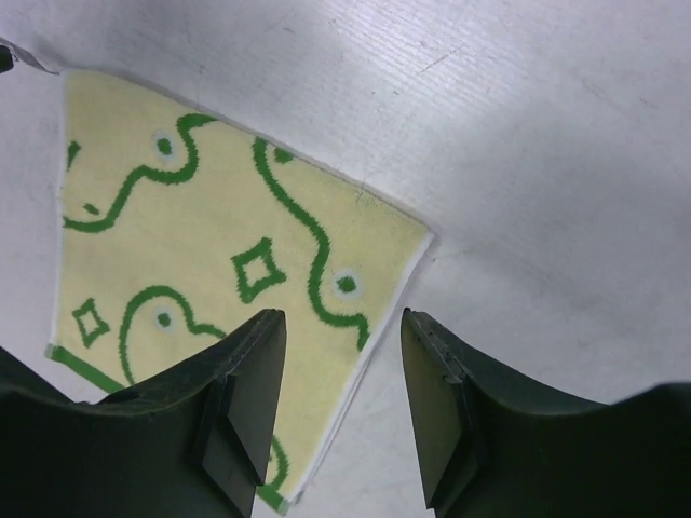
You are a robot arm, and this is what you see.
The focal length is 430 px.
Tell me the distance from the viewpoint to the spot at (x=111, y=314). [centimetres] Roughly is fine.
about 33 centimetres
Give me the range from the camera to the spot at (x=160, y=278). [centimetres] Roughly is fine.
about 30 centimetres
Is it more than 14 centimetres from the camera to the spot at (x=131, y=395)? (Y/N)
N
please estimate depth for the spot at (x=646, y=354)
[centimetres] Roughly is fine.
about 22 centimetres
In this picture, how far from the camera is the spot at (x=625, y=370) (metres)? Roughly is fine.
about 0.22 metres
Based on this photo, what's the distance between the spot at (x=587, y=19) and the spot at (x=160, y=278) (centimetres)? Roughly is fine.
about 29 centimetres
